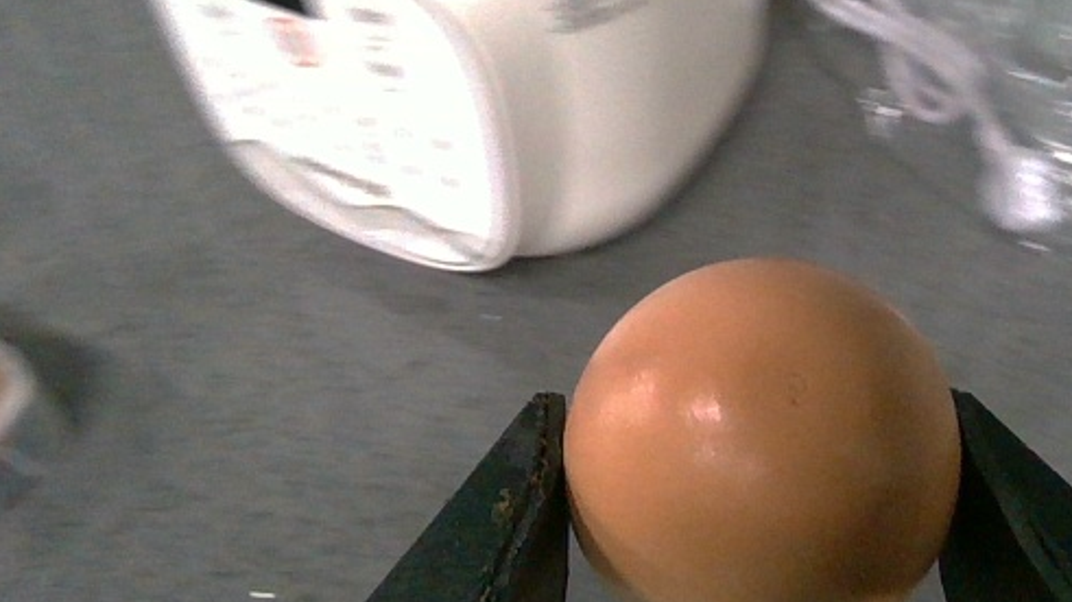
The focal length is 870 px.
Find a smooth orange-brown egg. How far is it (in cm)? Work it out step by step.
Position in the image: (763, 441)
Edge pixels: (617, 323), (906, 595)
Apparent size = sqrt((906 - 617)^2 + (595 - 323)^2) = 397 px
Physical size: about 3.8 cm
Depth = focal length * physical size / apparent size = 870 * 3.8 / 397 = 8.3 cm
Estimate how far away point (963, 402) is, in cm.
9.7
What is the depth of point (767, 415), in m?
0.078
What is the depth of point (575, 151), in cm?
30.1
